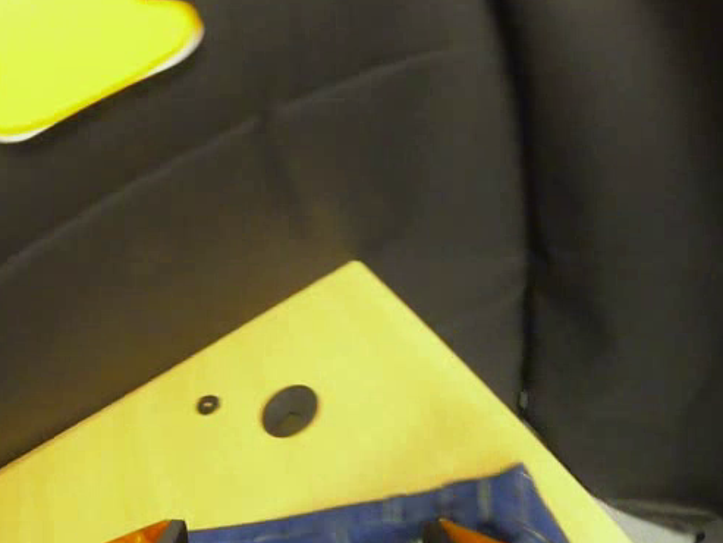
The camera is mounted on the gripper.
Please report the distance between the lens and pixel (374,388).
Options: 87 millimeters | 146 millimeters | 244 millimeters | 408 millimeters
408 millimeters
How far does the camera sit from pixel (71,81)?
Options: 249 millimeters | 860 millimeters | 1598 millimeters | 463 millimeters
249 millimeters
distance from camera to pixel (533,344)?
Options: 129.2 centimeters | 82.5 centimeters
82.5 centimeters
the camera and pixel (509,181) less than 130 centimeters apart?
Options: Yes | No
Yes
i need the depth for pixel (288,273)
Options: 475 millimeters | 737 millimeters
475 millimeters
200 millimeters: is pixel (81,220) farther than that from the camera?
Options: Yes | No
Yes
